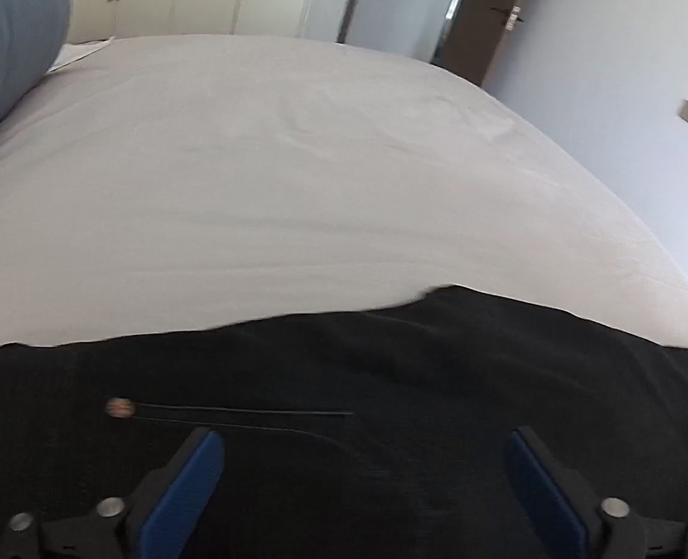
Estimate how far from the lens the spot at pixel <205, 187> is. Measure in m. That's 0.32 m.
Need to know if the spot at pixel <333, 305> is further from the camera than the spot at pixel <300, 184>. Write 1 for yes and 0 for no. 0
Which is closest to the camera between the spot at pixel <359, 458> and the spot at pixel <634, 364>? The nearer one is the spot at pixel <359, 458>.
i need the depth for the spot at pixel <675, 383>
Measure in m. That's 0.24 m.
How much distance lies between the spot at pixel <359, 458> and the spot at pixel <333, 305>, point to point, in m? Roughly 0.10 m in a straight line.
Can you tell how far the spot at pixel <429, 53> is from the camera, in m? 2.99 m.
